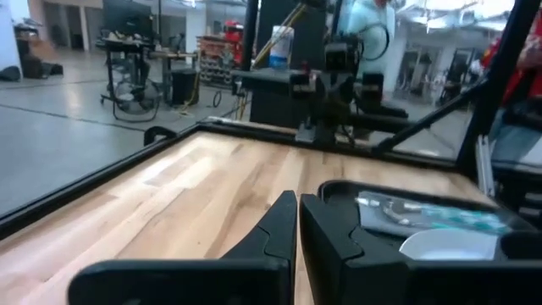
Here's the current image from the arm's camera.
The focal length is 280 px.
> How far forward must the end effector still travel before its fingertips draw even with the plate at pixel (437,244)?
Around 19.8 centimetres.
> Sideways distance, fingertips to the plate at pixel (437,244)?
20.3 centimetres right.
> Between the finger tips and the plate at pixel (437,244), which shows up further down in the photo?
The plate at pixel (437,244).
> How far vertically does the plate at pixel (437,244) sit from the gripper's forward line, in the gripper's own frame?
17.5 centimetres down.
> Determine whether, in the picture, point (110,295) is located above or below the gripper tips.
Below.
